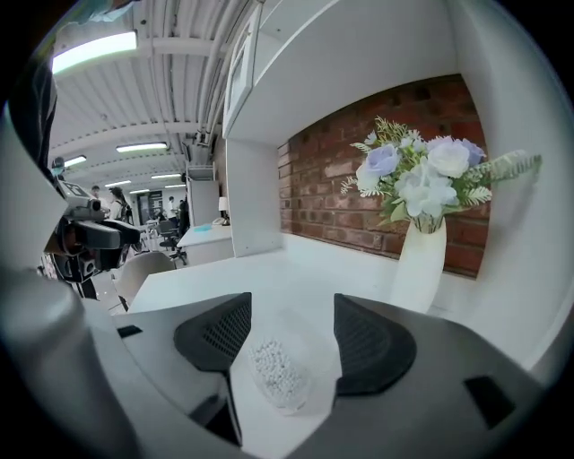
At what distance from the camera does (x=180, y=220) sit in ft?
7.945

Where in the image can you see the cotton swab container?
[278,372]

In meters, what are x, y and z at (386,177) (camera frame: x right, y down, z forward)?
(0.119, -0.063, 0.138)

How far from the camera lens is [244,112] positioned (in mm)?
325

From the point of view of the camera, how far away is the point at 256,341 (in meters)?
0.188

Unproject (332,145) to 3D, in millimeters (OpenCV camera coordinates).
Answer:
(164, -312, 442)

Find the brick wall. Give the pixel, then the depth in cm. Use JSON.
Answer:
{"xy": [323, 193], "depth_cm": 51.9}

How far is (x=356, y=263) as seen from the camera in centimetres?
35.3

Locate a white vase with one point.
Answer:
(420,264)

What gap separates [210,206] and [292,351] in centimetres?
273.4

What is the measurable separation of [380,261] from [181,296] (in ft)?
1.747

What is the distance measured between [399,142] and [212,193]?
9.188 ft

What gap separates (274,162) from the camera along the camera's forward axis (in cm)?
61.4

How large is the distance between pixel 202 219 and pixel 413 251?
2817 mm

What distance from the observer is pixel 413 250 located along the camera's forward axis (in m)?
0.161

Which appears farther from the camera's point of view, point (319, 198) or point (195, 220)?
point (195, 220)

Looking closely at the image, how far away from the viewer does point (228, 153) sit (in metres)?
0.487

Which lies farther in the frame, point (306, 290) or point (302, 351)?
point (306, 290)

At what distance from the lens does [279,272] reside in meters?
0.433

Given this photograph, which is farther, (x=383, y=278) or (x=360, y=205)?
(x=360, y=205)
